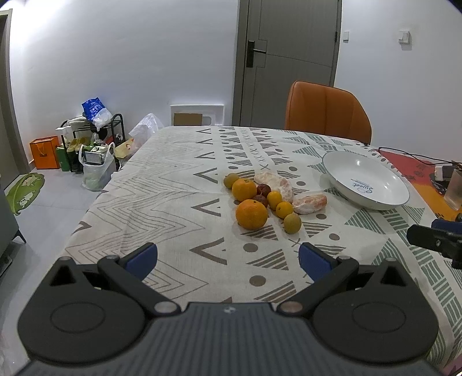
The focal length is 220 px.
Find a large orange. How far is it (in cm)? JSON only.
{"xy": [251, 212], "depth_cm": 27.5}
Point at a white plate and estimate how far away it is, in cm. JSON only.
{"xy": [360, 178], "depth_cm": 41.9}
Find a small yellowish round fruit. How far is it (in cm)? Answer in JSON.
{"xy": [292, 222], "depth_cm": 28.0}
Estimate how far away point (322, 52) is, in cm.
143.8
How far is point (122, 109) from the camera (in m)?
1.669
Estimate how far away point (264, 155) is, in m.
0.464
